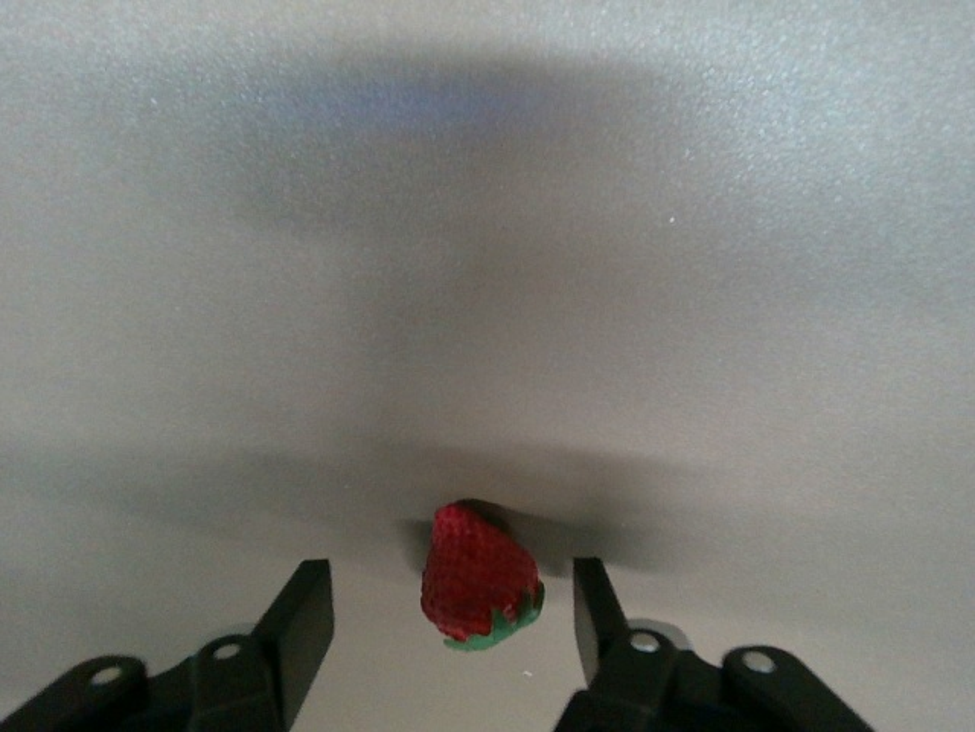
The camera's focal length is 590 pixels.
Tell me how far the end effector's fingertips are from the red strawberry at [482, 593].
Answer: 1.6 centimeters
